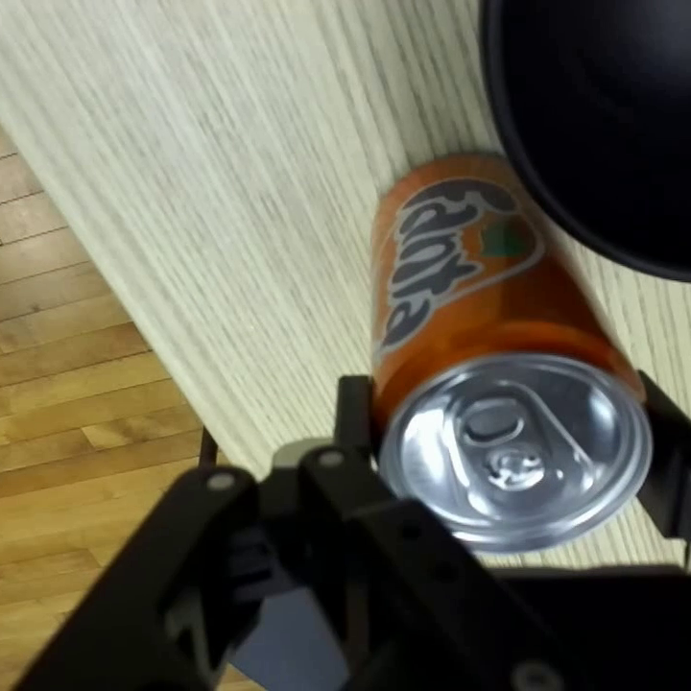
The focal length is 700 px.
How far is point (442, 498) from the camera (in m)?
0.143
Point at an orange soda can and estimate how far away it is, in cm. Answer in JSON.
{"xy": [508, 385], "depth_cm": 13.1}
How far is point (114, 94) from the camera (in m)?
0.202
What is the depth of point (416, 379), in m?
0.134
